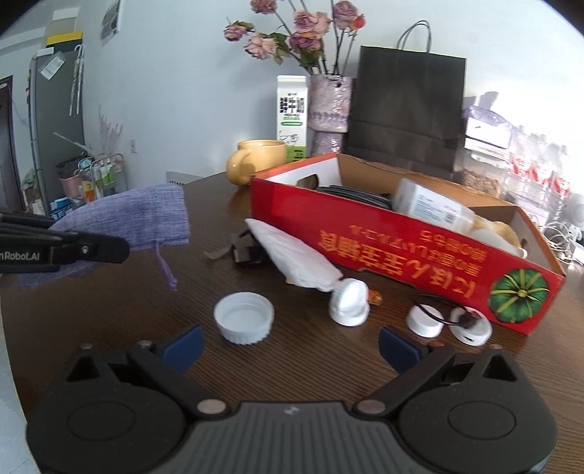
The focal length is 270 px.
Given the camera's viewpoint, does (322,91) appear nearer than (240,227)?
No

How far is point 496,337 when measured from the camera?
18.4cm

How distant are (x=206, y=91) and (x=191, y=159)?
0.32 m

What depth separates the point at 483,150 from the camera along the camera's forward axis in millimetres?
396

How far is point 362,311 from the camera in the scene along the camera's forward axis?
0.658ft

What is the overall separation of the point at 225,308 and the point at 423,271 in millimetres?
170

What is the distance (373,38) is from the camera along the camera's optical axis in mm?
501

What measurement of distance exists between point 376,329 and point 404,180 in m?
0.18

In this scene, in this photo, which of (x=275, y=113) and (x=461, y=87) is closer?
(x=461, y=87)

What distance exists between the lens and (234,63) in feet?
2.49

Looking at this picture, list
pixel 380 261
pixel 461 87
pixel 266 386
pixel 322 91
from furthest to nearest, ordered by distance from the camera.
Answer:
1. pixel 322 91
2. pixel 461 87
3. pixel 380 261
4. pixel 266 386

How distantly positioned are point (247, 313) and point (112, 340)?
0.369 ft

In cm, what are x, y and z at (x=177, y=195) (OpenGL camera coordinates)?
(-9.2, 5.4, -19.9)

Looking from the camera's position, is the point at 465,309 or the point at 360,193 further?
the point at 360,193

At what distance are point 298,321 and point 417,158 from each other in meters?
0.50

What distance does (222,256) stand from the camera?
27.8cm

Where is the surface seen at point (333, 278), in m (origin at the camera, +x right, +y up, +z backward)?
(0.031, -0.012, -0.210)

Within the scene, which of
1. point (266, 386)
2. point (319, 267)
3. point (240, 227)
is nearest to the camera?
point (266, 386)

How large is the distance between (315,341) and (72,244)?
0.584ft

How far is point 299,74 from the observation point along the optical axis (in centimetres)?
66.7

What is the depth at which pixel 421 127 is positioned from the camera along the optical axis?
0.48 meters

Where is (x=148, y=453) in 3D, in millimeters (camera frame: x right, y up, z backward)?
(-28, -36, -37)

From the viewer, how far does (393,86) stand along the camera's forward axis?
0.48m
